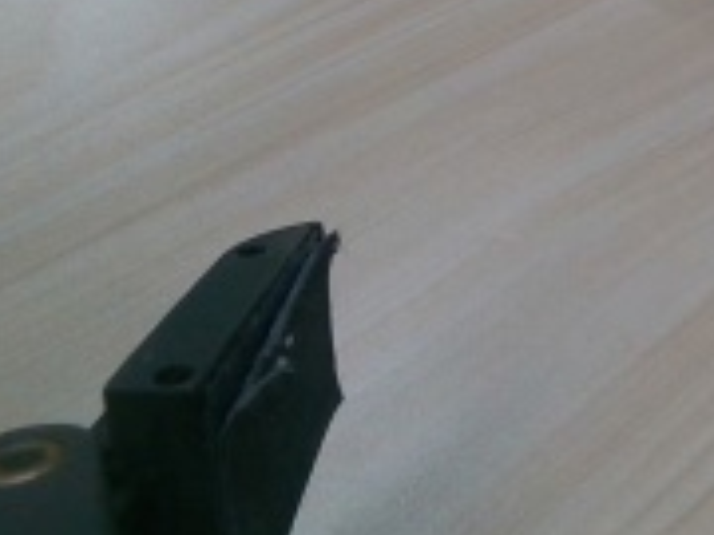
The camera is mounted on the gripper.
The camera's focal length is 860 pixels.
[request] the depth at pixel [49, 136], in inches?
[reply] around 7.4in
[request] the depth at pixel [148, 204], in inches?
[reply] around 7.2in
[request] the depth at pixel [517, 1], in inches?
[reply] around 9.0in
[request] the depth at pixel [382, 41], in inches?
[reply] around 8.4in
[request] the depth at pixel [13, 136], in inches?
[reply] around 7.4in
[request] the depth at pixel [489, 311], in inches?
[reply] around 6.9in
